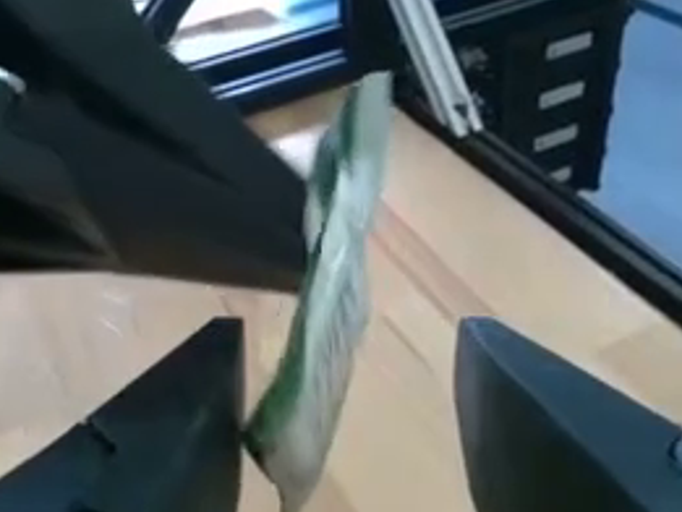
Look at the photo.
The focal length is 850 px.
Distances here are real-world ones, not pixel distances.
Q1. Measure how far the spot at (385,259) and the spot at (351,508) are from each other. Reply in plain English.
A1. Around 166 mm.

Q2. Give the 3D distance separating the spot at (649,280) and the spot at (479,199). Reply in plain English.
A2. It comes to 114 mm.

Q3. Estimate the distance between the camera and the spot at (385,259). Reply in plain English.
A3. It's roughly 491 mm from the lens.

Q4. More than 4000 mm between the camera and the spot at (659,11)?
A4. No

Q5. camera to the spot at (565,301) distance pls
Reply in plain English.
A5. That's 460 mm.

